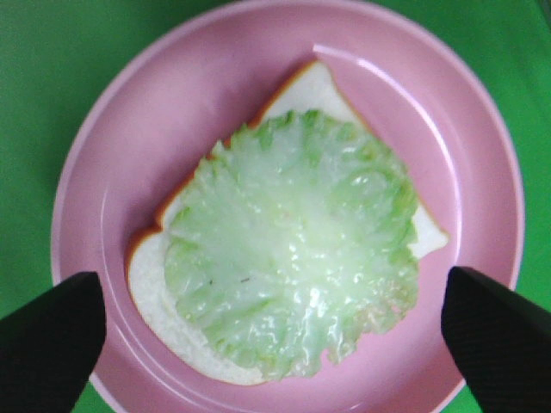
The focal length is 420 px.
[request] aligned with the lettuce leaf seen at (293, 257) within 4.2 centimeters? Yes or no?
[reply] yes
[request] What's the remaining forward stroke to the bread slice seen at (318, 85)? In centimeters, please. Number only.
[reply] 9.0
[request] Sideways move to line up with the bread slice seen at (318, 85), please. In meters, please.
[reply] right: 0.021
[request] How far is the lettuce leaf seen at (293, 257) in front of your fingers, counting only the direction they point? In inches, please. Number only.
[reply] 2.6
